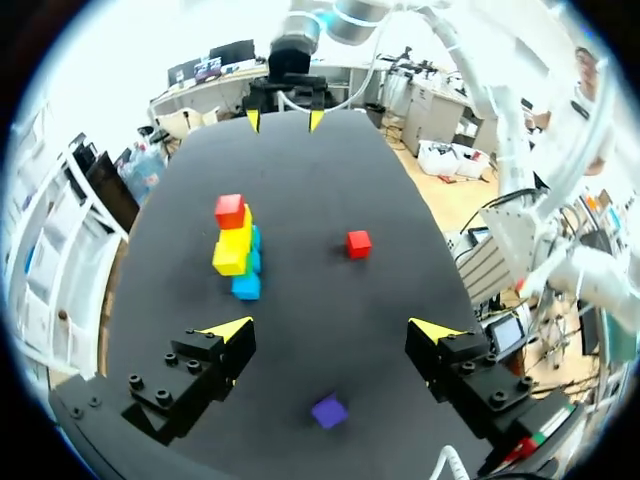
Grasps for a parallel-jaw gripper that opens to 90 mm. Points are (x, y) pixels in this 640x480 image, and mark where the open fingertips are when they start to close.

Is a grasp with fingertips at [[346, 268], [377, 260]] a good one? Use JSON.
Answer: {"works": false, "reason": "slips"}

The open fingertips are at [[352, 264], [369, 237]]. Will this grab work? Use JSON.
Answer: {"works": true}

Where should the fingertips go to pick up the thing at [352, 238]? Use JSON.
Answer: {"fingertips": [[338, 249], [375, 254]]}

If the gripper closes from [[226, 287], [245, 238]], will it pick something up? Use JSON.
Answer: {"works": false, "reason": "finger_hits_object"}

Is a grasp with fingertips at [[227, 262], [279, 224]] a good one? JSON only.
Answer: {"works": false, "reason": "slips"}

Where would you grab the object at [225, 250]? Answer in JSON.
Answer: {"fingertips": [[206, 233], [261, 226]]}

